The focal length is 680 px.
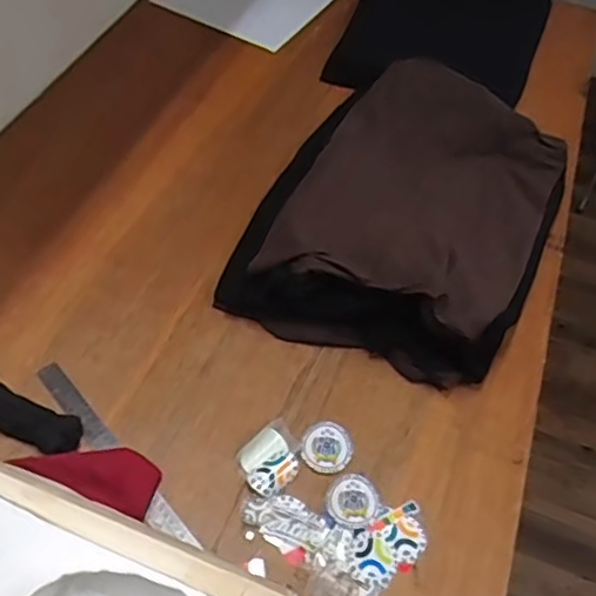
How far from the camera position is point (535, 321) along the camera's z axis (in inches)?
37.70

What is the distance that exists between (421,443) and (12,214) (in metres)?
0.680

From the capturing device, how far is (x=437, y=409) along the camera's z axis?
2.795 ft

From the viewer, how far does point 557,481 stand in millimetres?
1654

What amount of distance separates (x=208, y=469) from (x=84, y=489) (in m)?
0.136

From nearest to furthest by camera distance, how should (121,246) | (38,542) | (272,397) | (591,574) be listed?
(38,542)
(272,397)
(121,246)
(591,574)

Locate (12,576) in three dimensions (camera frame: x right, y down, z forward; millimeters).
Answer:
(-224, 218, 531)

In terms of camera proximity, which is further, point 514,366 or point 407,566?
point 514,366

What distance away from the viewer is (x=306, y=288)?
86.7 cm

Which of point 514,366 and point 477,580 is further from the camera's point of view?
point 514,366

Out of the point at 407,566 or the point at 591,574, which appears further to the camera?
the point at 591,574

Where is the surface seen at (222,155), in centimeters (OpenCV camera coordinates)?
(-12.0, -22.7, 109.5)

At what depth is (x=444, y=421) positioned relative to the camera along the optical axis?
0.845 m

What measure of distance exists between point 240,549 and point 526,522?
1.046 metres

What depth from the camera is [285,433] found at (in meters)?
0.816

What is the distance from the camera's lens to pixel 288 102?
116.3 cm

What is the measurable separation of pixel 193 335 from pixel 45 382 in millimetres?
190

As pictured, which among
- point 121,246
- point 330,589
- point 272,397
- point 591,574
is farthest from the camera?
point 591,574

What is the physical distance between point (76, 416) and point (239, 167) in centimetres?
47.8

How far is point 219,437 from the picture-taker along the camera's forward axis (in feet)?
2.630

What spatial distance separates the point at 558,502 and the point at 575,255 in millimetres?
862

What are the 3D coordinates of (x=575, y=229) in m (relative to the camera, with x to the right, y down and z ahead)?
(0.908, -0.223, 2.239)

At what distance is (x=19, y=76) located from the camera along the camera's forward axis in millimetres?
1264
